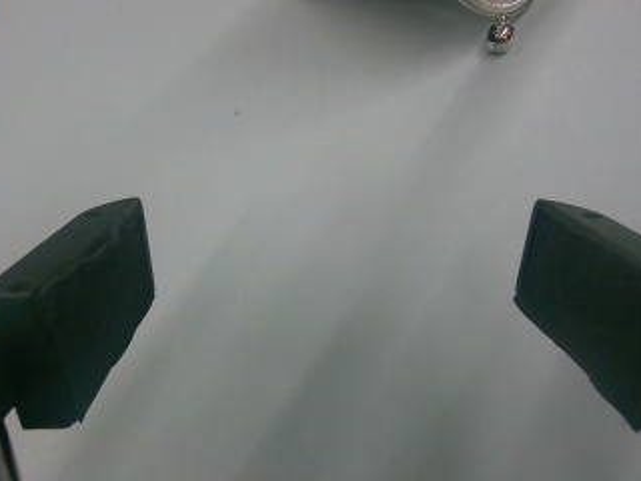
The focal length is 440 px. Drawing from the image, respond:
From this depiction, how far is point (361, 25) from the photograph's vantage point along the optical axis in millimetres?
228

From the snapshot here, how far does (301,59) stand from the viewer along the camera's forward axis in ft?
0.722

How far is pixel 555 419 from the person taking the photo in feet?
0.391

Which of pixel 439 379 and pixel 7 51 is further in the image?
pixel 7 51

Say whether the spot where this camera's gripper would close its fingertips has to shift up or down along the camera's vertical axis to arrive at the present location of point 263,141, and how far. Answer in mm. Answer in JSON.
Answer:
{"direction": "up", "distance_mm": 40}

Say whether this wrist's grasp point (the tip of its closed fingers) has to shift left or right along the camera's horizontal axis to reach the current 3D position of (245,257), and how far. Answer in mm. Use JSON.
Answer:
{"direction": "left", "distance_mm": 30}

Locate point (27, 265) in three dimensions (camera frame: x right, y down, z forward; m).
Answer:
(-0.047, 0.004, 0.068)

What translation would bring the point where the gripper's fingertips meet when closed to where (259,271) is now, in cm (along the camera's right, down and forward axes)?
(-2.4, 1.6, 5.1)

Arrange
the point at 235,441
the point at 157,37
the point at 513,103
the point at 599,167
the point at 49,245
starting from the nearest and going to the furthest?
1. the point at 49,245
2. the point at 235,441
3. the point at 599,167
4. the point at 513,103
5. the point at 157,37

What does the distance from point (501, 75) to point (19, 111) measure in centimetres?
25.2

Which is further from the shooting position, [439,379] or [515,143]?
[515,143]

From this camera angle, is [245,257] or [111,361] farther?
[245,257]

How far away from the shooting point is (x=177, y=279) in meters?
0.163

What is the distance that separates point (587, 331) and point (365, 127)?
132mm

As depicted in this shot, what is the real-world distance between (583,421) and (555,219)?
67 millimetres

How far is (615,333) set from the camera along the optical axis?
72mm

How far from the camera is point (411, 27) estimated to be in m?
0.221

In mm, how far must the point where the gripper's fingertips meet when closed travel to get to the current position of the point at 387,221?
59

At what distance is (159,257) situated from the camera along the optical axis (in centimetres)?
17.0

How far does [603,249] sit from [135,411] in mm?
137

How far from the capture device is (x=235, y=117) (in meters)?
0.205

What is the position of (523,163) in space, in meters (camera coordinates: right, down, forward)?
(0.076, -0.029, 0.166)

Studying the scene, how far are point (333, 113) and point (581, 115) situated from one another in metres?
0.100

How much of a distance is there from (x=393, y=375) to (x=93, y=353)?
8.8cm

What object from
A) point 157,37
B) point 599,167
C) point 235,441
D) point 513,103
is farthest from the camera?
point 157,37

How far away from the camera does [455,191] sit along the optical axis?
0.538ft

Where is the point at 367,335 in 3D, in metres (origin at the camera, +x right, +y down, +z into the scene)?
(0.015, 0.031, 0.140)
